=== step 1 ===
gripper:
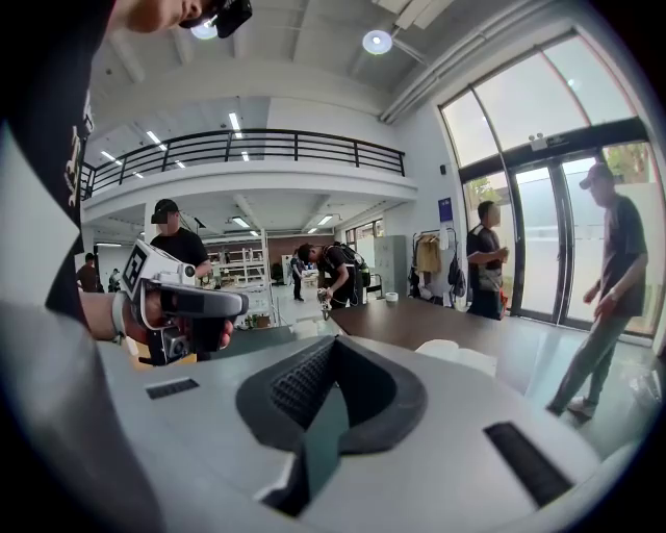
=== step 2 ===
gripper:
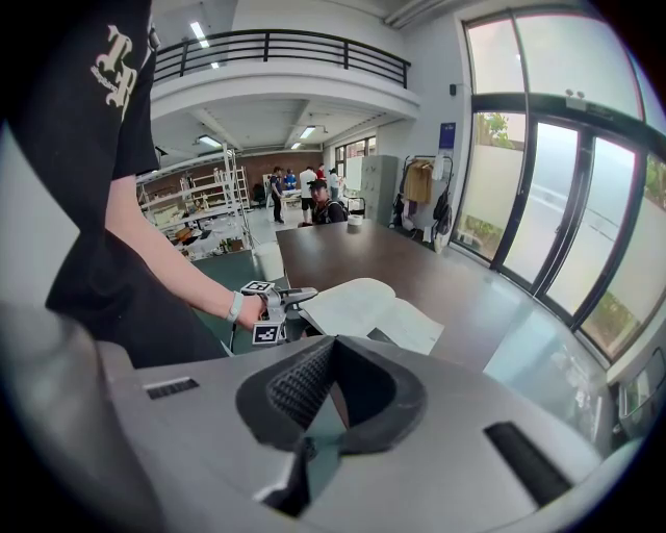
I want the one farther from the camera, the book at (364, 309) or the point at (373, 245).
the point at (373, 245)
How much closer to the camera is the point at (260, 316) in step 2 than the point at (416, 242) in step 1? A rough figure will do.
9 feet
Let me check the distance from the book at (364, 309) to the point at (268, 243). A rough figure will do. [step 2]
5 feet
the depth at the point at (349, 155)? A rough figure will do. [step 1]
10 feet
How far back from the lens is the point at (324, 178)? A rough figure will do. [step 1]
9 feet
